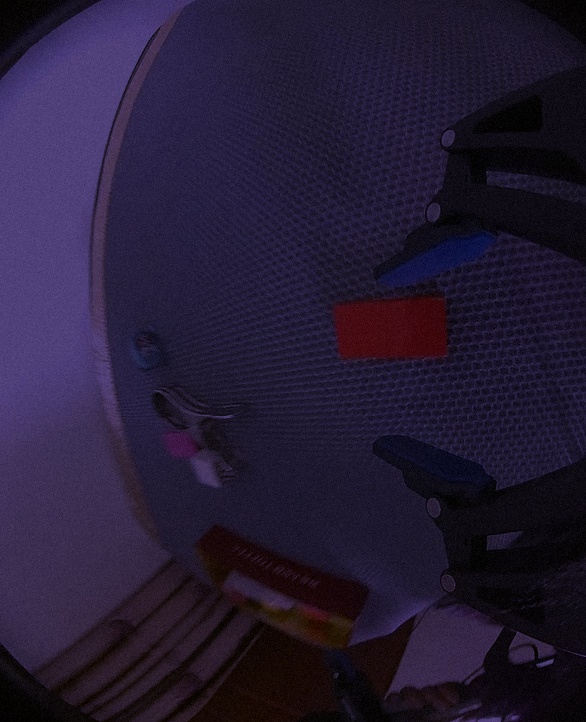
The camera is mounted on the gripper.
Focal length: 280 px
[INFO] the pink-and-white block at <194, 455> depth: 11.5 inches
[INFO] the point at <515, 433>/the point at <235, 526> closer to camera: the point at <515, 433>
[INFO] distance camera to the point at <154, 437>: 15.2 inches
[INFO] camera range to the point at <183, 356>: 11.5 inches
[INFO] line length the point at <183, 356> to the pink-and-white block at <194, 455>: 4.5 inches
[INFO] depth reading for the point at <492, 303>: 6.1 inches
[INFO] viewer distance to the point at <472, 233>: 2.4 inches
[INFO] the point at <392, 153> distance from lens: 5.8 inches
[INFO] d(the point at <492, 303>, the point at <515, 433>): 4.1 inches
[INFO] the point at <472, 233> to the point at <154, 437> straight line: 18.1 inches
